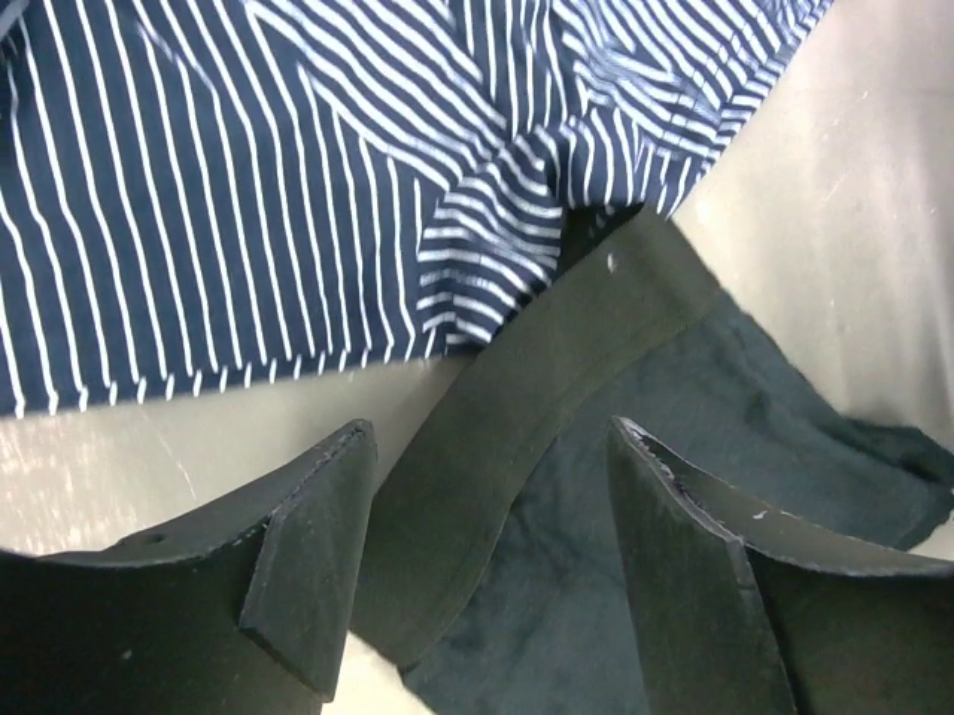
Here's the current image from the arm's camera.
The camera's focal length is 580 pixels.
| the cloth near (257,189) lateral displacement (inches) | 2.5 left |
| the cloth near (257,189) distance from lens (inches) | 6.2 |
